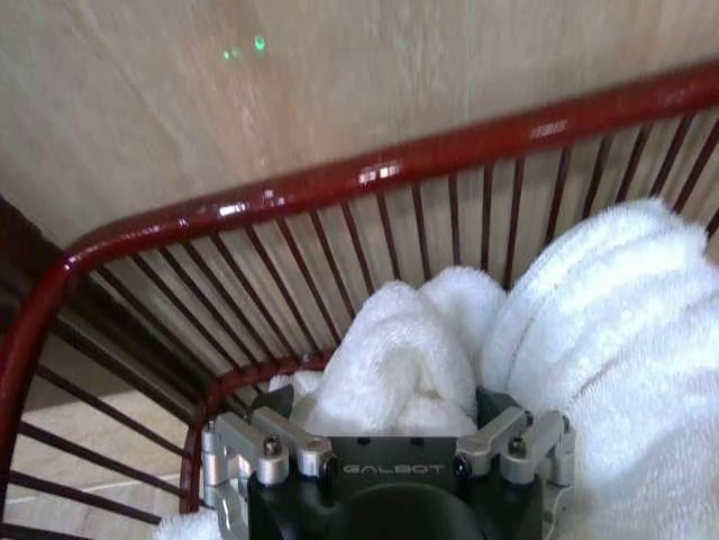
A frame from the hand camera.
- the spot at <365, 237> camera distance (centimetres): 22.4
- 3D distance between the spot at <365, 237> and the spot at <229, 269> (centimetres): 9.3
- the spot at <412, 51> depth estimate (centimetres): 16.7
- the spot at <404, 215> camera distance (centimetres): 21.3
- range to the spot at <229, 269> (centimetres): 24.0
